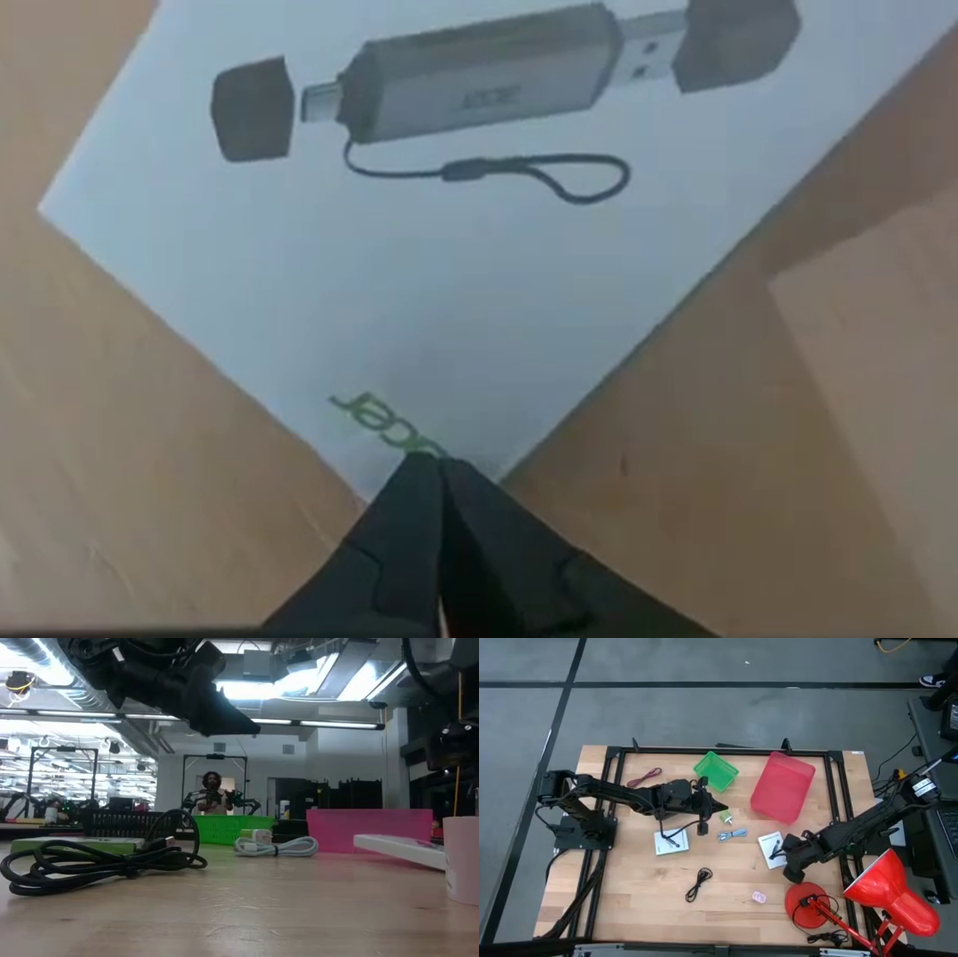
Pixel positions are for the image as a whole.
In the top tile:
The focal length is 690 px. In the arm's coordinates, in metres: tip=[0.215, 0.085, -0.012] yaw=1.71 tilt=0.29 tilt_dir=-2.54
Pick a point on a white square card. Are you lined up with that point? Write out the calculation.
White square card: pixel (493, 234)
Going straight down, the gripper lands at: (451, 496)
Error right in the picture ~ 0.006 m
Error up in the picture ~ 0.040 m
Picture right, in the arm's axes = (cos(yaw), sin(yaw)) = (cos(1.71), sin(1.71)) = (-0.139, 0.990)
Picture up, in the arm's axes = (-sin(yaw), cos(yaw)) = (-0.990, -0.139)
Move = error right * picture right + error up * picture up = 0.006 * (-0.139, 0.990) + 0.040 * (-0.990, -0.139) = (-0.040, 0.000) m
Target = tip + move = (0.215, 0.085) + (-0.040, 0.000) = (0.175, 0.085) m
Distance to move = sqrt((-0.040)**2 + 0.000**2) = 0.040 m
Lined up (within 0.02 m)? 0.040 >= 0.02, so no
